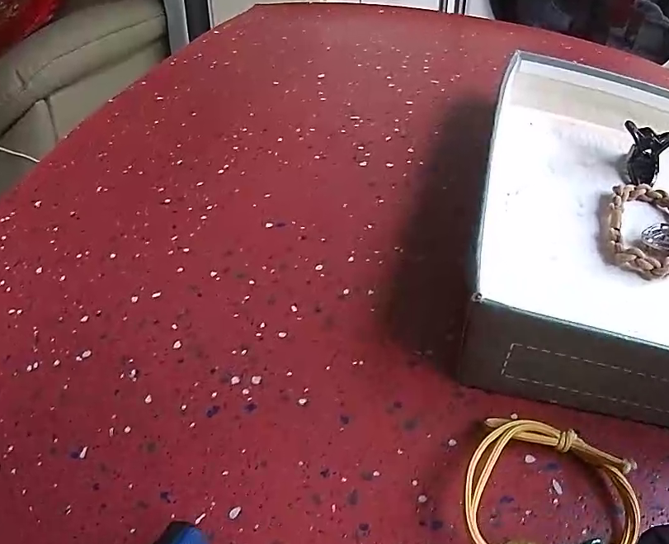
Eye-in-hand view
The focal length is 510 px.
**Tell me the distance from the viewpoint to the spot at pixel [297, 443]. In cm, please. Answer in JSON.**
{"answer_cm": 13.7}

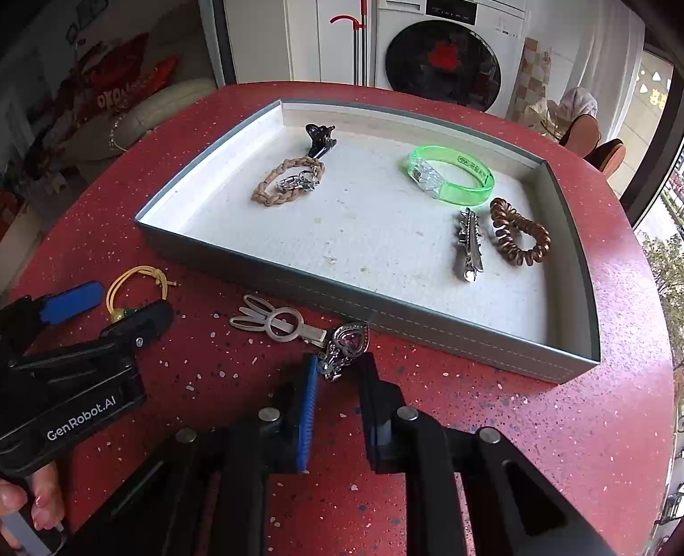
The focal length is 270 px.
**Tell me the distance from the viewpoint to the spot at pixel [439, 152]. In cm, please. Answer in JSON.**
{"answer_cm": 22.5}

